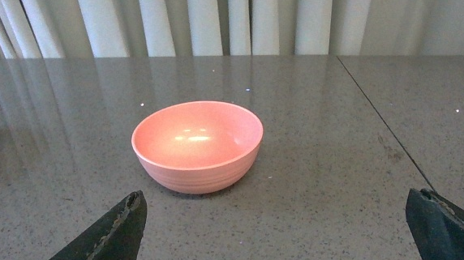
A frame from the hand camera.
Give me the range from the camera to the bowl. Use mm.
I'd say 389 mm.

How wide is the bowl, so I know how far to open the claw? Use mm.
The bowl: about 119 mm.

